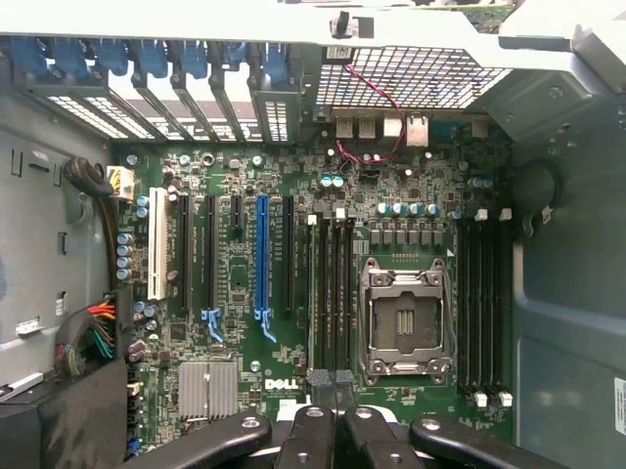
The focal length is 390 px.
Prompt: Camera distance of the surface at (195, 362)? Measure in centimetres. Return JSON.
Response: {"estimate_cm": 30.7}

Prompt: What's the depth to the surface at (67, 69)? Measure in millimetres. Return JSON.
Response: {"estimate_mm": 196}

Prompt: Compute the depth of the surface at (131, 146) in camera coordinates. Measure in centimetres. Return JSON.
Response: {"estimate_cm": 31.1}

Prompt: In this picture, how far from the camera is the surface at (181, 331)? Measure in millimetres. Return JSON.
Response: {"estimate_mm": 308}

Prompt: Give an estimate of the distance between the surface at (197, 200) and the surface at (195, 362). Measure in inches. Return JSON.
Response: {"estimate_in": 5.1}

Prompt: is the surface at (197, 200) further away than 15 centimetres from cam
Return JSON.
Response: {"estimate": true}

